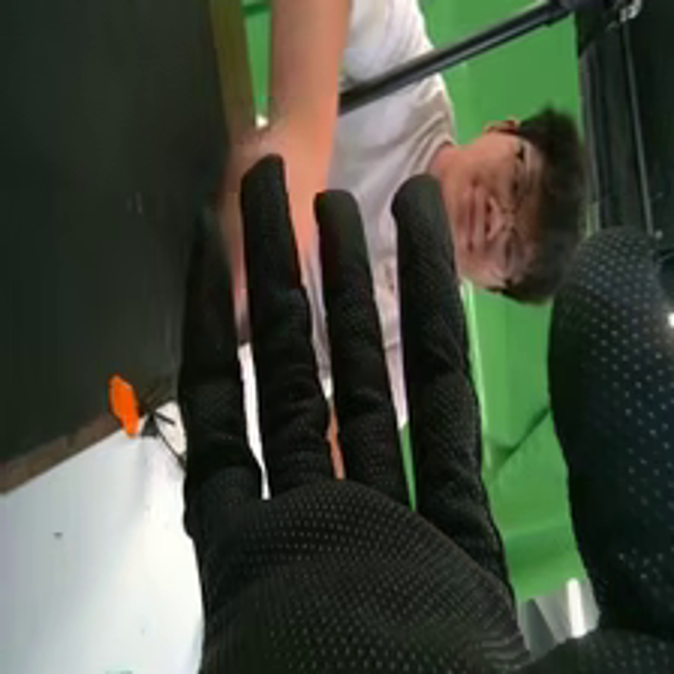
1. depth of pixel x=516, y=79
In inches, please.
48
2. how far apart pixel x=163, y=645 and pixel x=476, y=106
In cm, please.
133
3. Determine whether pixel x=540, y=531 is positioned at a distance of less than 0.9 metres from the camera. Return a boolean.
False
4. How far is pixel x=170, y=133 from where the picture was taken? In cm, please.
26
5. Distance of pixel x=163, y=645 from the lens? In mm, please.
195
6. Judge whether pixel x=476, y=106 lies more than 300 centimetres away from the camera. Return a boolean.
False
